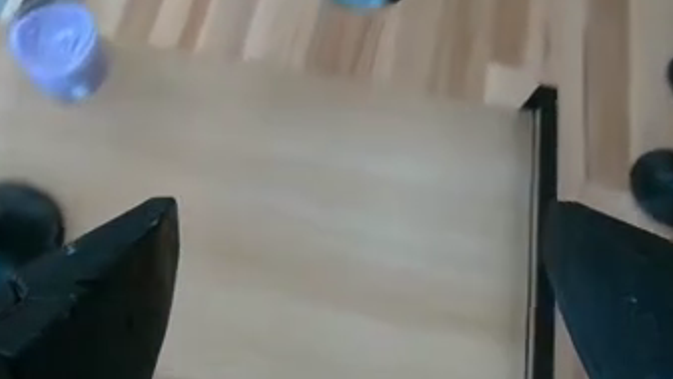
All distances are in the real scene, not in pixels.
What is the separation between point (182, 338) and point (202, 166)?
0.101 m

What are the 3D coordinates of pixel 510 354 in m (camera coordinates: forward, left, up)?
(0.371, -0.095, -0.090)

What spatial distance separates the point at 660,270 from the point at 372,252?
0.303 meters

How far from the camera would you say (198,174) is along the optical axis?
389 millimetres

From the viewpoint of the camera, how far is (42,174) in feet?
1.249

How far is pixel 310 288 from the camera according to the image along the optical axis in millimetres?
373

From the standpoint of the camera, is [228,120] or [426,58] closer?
[228,120]

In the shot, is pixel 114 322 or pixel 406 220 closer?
pixel 114 322

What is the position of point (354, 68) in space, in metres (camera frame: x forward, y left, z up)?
(0.588, -0.016, 0.111)

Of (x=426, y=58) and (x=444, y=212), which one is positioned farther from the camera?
(x=426, y=58)

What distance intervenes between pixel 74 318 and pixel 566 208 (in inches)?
2.90

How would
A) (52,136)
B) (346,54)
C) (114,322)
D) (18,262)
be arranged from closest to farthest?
(114,322)
(18,262)
(52,136)
(346,54)

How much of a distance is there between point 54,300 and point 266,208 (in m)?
0.315

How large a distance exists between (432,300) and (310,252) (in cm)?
7.4

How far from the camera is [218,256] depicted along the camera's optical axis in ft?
1.229

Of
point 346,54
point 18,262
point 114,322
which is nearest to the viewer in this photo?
point 114,322

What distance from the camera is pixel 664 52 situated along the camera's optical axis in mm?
623

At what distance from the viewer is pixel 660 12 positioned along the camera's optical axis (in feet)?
2.095

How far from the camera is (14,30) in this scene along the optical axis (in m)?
0.369

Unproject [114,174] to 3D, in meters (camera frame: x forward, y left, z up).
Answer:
(0.385, 0.134, 0.009)

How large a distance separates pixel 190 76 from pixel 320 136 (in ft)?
0.305

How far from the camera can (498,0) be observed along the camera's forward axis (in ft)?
2.056

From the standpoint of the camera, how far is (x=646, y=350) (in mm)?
84
